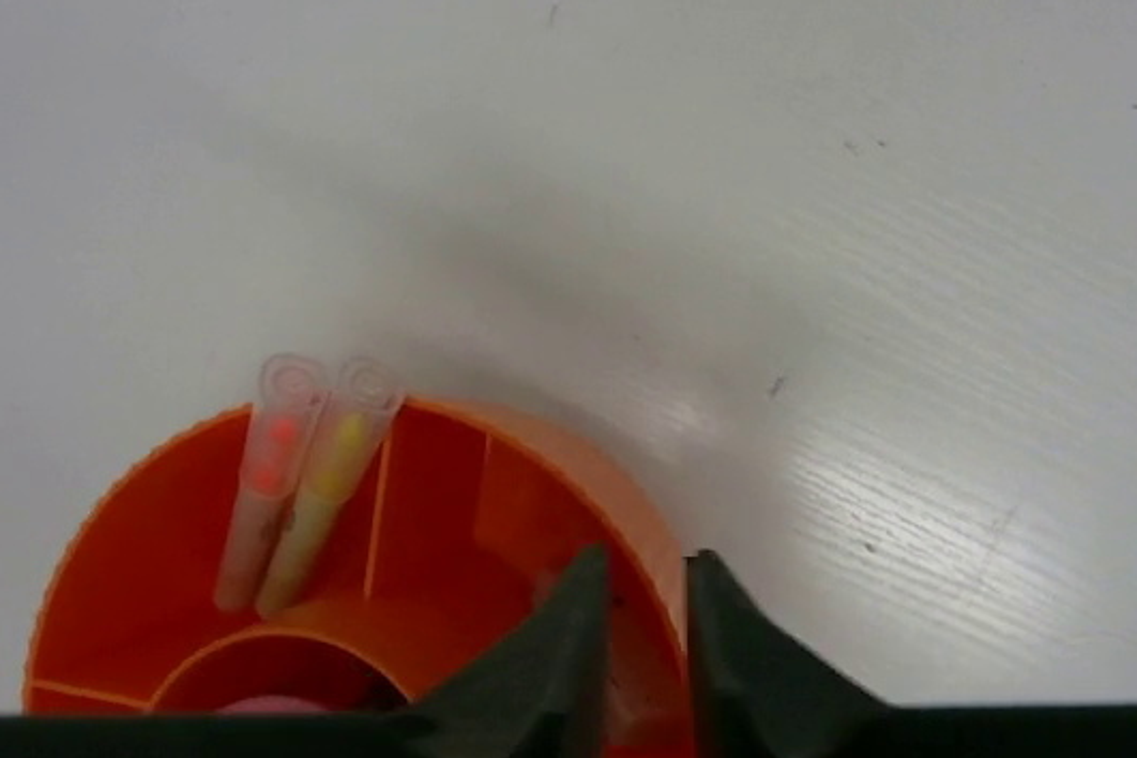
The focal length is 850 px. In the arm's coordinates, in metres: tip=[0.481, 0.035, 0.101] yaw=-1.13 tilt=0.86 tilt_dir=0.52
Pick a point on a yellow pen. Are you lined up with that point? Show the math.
Yellow pen: pixel (369, 395)
Spot straight below the gripper: (662, 548)
Offset right in the image ≈ -0.055 m
Offset up in the image ≈ 0.033 m
Image right, in the arm's axes = (cos(yaw), sin(yaw)) = (cos(-1.13), sin(-1.13)) = (0.427, -0.904)
Image up, in the arm's axes = (-sin(yaw), cos(yaw)) = (0.904, 0.427)
Move = offset right · image right + offset up · image up = -0.055 · (0.427, -0.904) + 0.033 · (0.904, 0.427) = (0.006, 0.064) m
Target = tip + move = (0.481, 0.035) + (0.006, 0.064) = (0.487, 0.099) m
Length of the move = √(0.006² + 0.064²) = 0.064 m
Lined up (within 0.02 m)? 0.064 ≥ 0.02, so no
